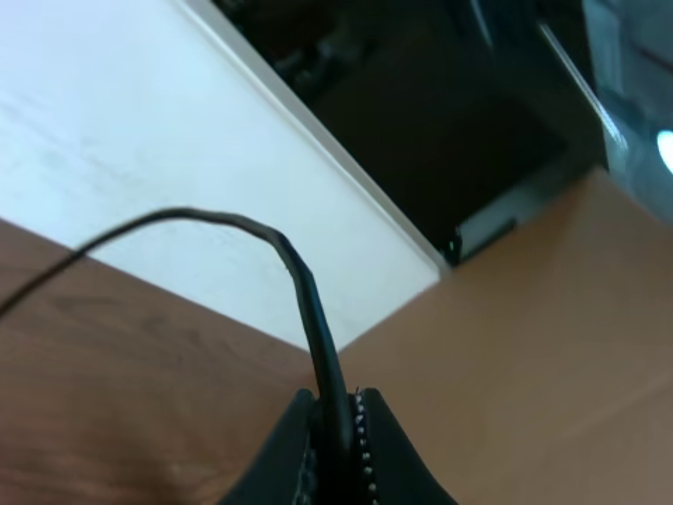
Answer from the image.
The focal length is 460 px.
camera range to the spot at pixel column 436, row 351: 100.7 centimeters
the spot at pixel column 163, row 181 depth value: 62.6 centimeters
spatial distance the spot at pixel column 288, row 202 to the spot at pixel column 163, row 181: 19.8 centimeters
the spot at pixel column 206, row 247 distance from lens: 74.5 centimeters
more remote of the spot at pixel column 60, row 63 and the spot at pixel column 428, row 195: The spot at pixel column 428, row 195
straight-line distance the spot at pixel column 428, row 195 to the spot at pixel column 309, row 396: 96.4 centimeters
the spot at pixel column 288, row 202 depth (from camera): 74.2 centimeters
